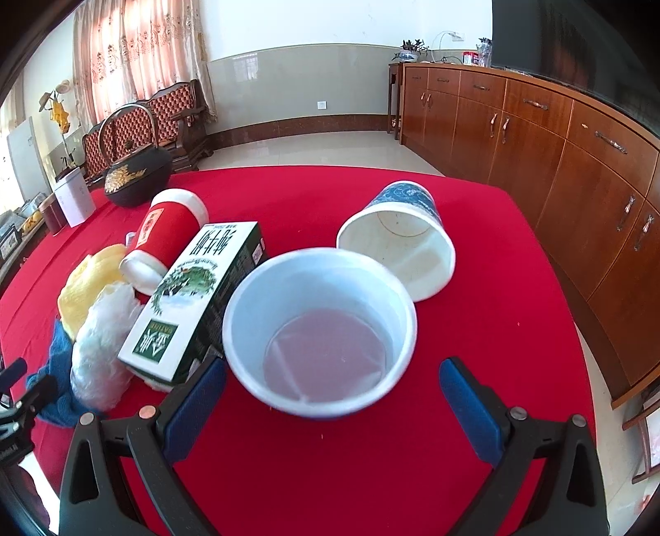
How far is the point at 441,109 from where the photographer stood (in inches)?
47.33

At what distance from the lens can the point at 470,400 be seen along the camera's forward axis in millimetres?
76

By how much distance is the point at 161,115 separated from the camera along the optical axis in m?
1.566

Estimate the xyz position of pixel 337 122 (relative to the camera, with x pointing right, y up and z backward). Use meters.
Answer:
(0.045, 1.617, -2.171)

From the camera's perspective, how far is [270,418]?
0.395 ft

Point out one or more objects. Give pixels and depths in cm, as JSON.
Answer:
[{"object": "upright blue cup", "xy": [320, 340], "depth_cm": 14.3}, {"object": "milk carton", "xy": [194, 297], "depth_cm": 13.4}, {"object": "red counter", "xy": [474, 322], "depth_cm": 15.4}]

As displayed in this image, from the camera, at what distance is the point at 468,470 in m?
0.090

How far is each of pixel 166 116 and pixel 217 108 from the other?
0.514 m

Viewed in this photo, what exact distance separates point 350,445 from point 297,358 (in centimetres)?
5.6

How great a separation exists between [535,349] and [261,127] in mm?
2657

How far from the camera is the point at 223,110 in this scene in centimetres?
186.6

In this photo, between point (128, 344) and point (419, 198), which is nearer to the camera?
point (128, 344)

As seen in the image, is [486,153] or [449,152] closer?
[486,153]

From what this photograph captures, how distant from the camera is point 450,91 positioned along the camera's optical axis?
1.051m

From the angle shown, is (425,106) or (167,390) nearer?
(167,390)

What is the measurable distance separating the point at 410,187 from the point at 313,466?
0.627 ft

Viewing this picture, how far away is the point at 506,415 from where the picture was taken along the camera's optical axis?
0.202ft

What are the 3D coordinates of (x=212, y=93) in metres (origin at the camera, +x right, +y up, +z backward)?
(-1.142, 1.814, -1.696)
